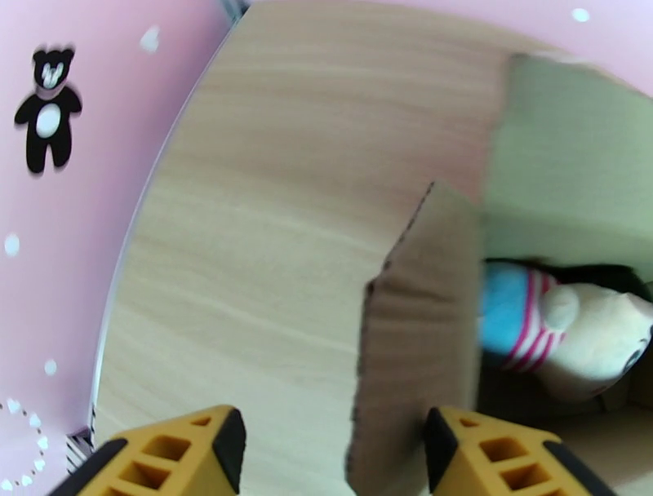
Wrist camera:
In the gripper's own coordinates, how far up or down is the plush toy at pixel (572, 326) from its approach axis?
down by 3.5 centimetres
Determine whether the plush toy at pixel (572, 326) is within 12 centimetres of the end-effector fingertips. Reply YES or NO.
NO
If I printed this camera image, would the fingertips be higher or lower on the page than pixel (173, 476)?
higher
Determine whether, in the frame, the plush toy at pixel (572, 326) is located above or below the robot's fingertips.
above
